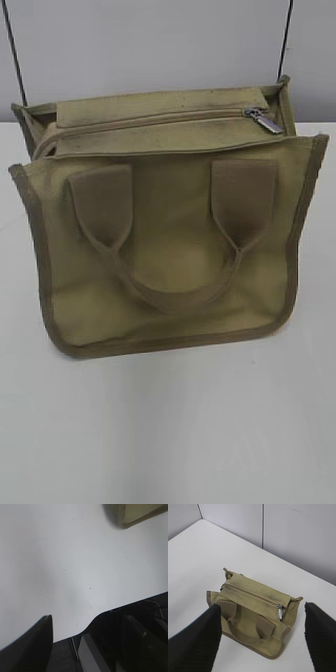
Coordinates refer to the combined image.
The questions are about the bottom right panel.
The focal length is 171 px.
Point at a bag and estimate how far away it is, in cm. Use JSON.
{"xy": [244, 595], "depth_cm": 45.5}
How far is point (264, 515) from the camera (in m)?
0.69
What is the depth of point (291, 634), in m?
0.59
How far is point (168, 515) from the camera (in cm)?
79.4
